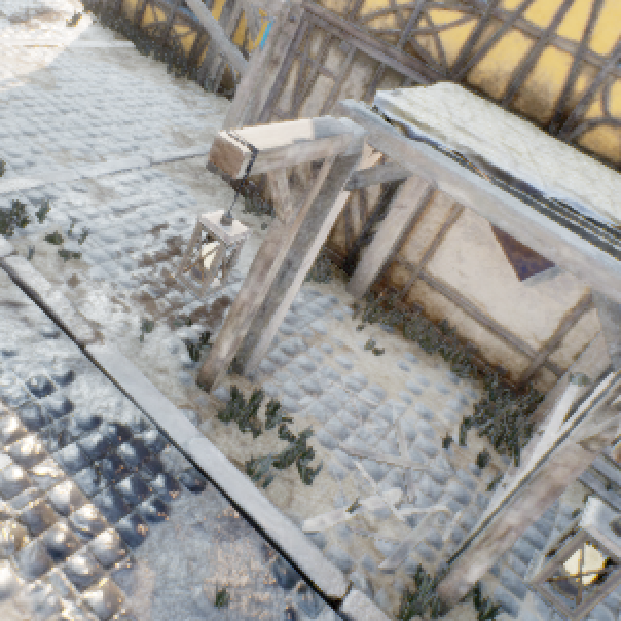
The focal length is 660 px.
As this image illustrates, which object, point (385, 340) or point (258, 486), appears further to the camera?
point (385, 340)

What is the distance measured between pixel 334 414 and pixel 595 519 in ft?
12.4

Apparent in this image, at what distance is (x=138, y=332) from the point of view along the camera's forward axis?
22.4 ft

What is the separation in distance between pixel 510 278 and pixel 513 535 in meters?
3.92

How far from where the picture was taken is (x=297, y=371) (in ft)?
24.7

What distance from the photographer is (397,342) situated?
29.2 feet

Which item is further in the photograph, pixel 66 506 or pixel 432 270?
pixel 432 270

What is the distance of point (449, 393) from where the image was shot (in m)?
8.52

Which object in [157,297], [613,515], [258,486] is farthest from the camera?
[157,297]

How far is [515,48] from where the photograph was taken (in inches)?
300

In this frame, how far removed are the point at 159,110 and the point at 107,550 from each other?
27.8 feet

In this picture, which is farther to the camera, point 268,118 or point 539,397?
point 268,118

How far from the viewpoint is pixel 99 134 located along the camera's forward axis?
971 centimetres

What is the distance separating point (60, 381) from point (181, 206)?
3902 millimetres

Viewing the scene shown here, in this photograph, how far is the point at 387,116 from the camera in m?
5.52

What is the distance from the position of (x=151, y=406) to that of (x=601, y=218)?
4.16 m

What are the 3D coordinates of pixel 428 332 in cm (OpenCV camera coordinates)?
(151, 22, 913)

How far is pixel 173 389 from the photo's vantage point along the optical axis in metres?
6.46

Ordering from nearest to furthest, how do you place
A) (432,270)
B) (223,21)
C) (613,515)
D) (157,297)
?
(613,515), (157,297), (432,270), (223,21)

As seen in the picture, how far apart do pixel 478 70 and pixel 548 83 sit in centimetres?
80

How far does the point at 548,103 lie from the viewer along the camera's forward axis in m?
7.67

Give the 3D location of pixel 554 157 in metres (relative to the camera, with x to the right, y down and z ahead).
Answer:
(2.37, -1.56, 6.69)

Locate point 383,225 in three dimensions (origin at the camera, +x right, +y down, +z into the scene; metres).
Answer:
(0.92, -1.16, 8.72)
